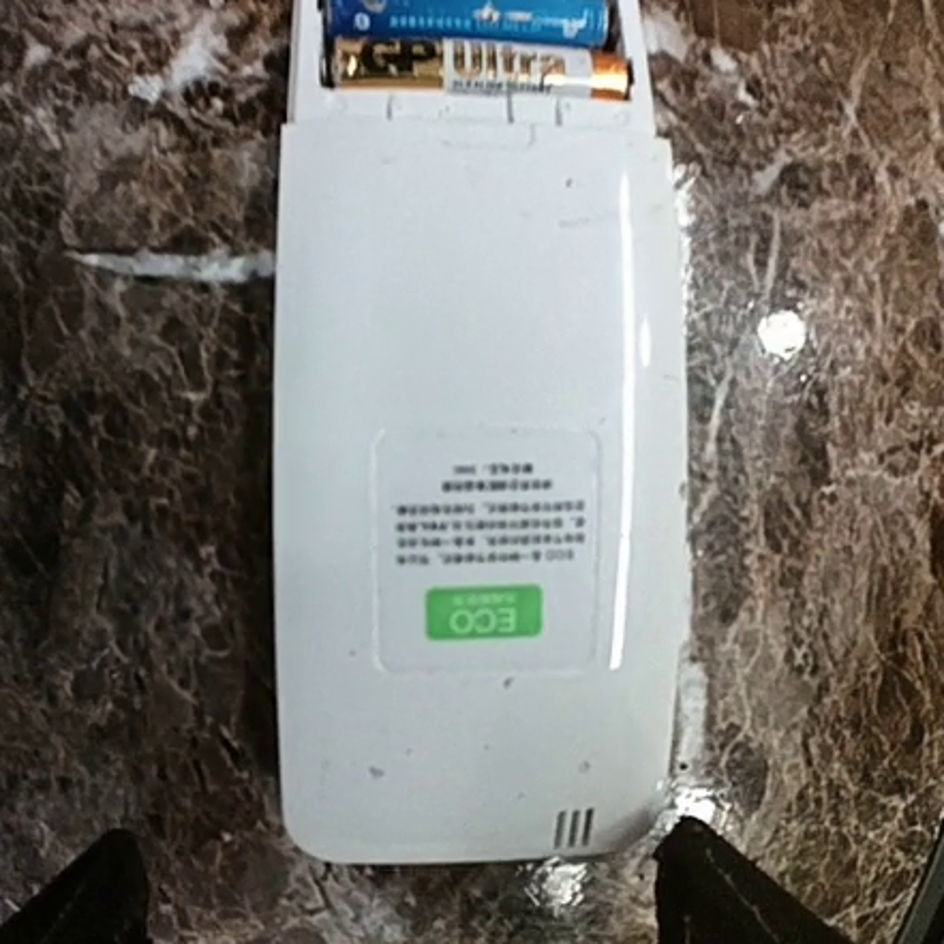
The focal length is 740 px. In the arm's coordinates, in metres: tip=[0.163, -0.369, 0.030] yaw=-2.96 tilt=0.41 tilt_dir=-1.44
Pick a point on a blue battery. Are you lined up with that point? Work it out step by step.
Blue battery: at (360, 7)
Going straight down, the gripper lands at: (406, 869)
Error right in the image ≈ -0.004 m
Error up in the image ≈ 0.123 m
Image right, in the arm's axes = (cos(yaw), sin(yaw)) = (cos(-2.96), sin(-2.96)) = (-0.984, -0.181)
Image up, in the arm's axes = (-sin(yaw), cos(yaw)) = (0.181, -0.984)
Move = error right * image right + error up * image up = -0.004 * (-0.984, -0.181) + 0.123 * (0.181, -0.984) = (0.026, -0.120) m
Target = tip + move = (0.163, -0.369) + (0.026, -0.120) = (0.189, -0.489) m
Distance to move = sqrt(0.026^2 + (-0.120)^2) = 0.123 m
Lined up (within 0.02 m)? 0.123 >= 0.02, so no
